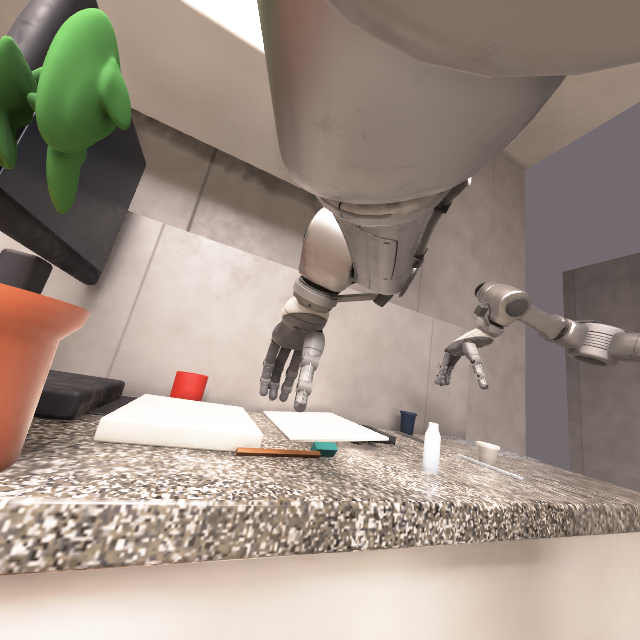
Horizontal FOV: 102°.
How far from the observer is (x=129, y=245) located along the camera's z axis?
810 millimetres

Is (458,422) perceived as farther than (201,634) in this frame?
Yes

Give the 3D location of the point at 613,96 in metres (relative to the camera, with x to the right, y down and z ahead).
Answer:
(1.805, -1.374, 1.589)

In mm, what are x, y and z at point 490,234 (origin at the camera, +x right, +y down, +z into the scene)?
(1214, -609, 1841)

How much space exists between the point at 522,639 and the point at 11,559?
2.635ft

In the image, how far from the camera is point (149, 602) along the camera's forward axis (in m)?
0.28

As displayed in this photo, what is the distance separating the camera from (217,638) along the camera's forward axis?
0.30 m

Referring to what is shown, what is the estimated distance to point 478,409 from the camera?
60.64 inches

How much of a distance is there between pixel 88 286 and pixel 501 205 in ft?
8.16

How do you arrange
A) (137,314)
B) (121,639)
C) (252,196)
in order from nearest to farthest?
(121,639) < (137,314) < (252,196)

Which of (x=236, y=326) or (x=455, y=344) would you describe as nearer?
(x=455, y=344)

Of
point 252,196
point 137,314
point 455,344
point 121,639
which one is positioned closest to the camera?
point 121,639

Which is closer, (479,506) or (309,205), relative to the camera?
(479,506)

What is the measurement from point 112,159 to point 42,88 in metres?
0.47

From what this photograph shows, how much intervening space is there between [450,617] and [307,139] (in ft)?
2.28

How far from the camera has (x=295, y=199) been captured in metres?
1.25

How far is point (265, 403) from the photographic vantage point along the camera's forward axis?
90.4 cm

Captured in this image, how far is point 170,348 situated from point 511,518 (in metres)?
0.91

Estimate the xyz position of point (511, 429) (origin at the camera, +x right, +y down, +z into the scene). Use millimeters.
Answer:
(1209, 691, 1631)

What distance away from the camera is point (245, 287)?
3.068 feet

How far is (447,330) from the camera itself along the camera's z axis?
1309mm

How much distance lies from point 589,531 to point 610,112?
98.21 inches

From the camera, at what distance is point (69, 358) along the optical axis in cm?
71.4
